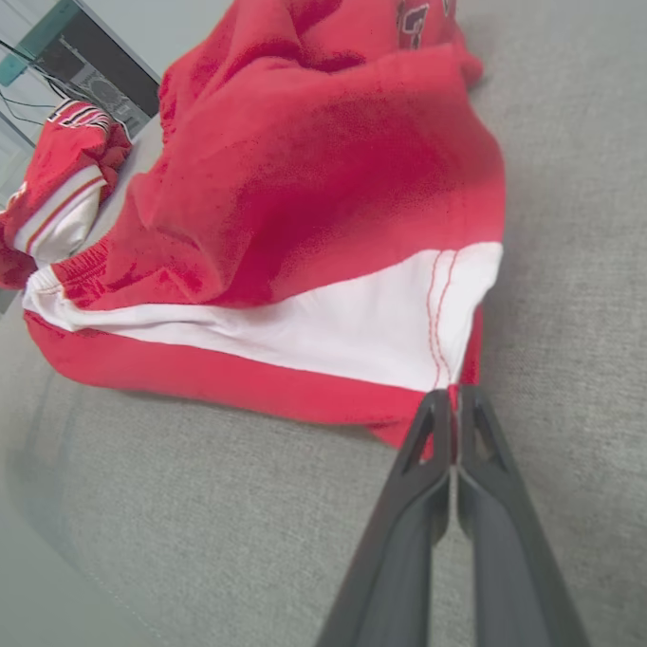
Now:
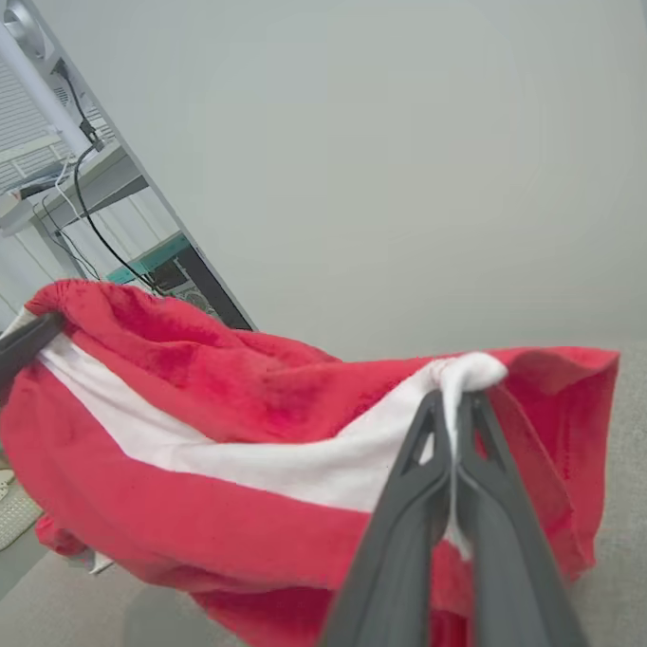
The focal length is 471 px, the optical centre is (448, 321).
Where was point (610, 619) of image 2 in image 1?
[510, 104]
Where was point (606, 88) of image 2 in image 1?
out of view
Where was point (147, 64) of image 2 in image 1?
out of view
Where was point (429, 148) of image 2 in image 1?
out of view
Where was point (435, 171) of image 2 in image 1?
out of view
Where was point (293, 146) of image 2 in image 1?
out of view
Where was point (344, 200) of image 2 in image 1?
out of view
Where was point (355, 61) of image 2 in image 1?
out of view
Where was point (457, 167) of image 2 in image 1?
out of view
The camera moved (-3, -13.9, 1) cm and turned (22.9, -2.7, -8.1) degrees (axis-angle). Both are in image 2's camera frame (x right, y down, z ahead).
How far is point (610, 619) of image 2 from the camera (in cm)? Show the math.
In image 1: (510, 104)
Lens distortion: small
Corrected for the turn = (510, 104) rotated by (-22.9, 2.7, 8.1) degrees = (541, 316)
Shift in y = 316 - 619 = -303 px
Pixels from centre = 316 - 321 = -5 px
Depth = (focal length · move down - pixels from centre · move ahead) / shift = (471 · (-13.9) - (-5) · 1) / (-303) = (-6546.9 - (-5)) / (-303) = -6541.9 / (-303) = 21.6 cm
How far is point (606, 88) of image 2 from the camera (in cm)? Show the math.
In image 1: out of view, so can't triangulate
Estimated depth ≈ 54.1 cm
